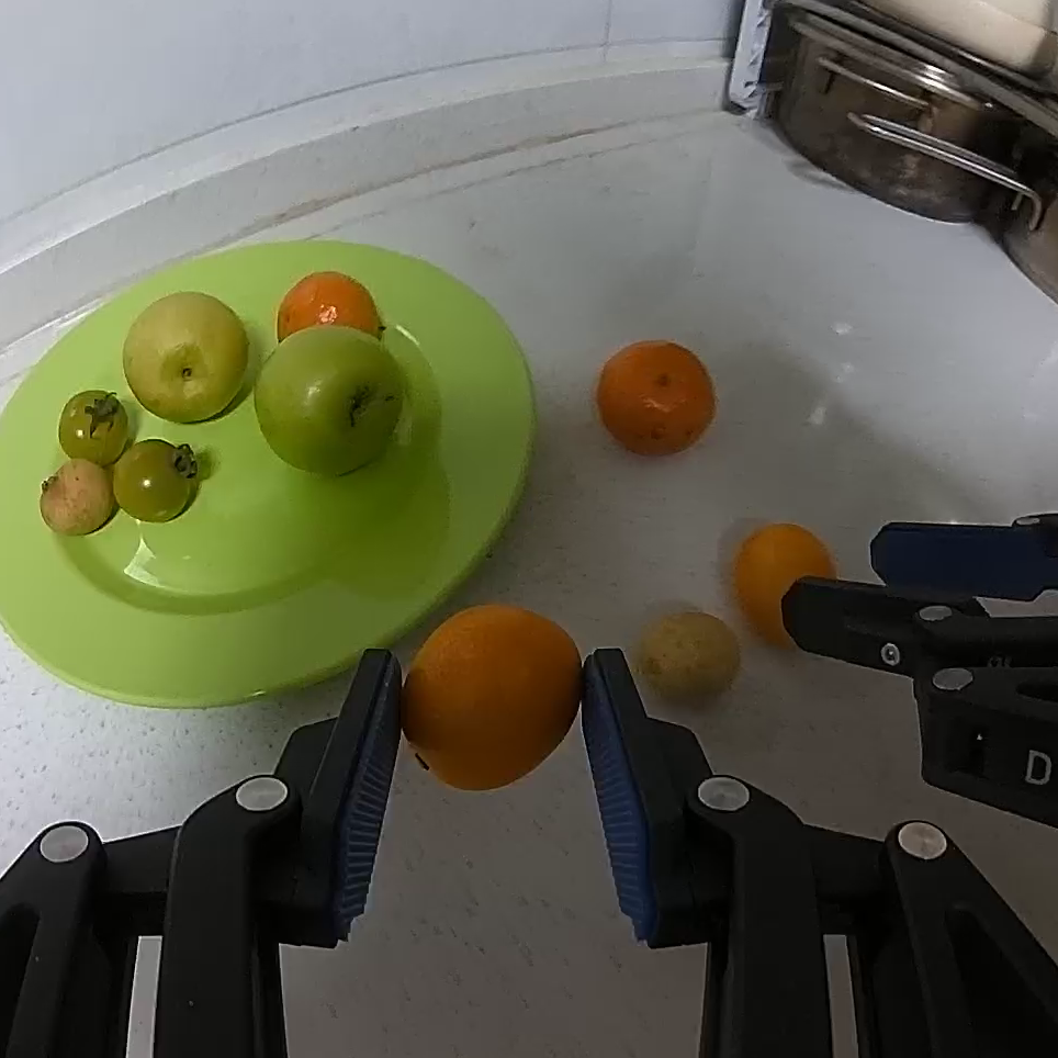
Would the round orange fruit @ (488, 695) lead if the green apple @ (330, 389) and the round orange fruit @ (488, 695) got reeled in toward the camera together?
=> yes
Calling sorted(objects, key=lambda o: o.y) on pixel coordinates with y pointing down, which is first, the green apple or the round orange fruit @ (488, 695)?
=> the green apple
Turn this picture through a half turn: is the green apple then on the right or left of it?
=> right
